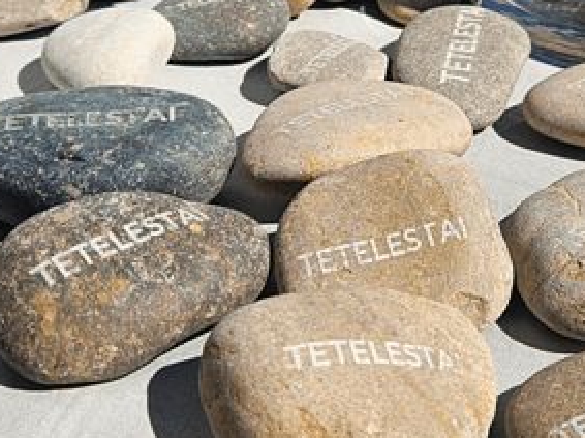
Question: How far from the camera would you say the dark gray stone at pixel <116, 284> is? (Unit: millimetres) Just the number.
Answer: 494

